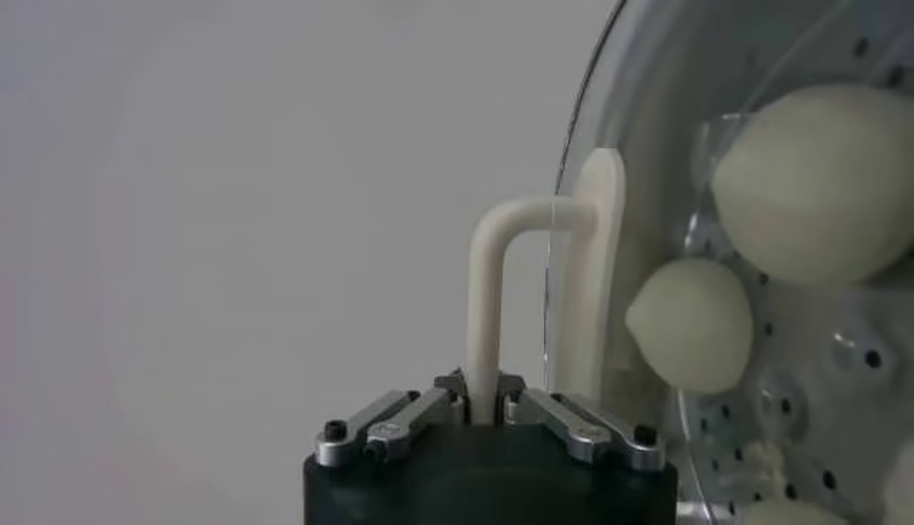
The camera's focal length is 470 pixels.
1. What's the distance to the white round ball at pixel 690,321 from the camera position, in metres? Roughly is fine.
0.25
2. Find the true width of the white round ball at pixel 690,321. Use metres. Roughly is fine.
0.06
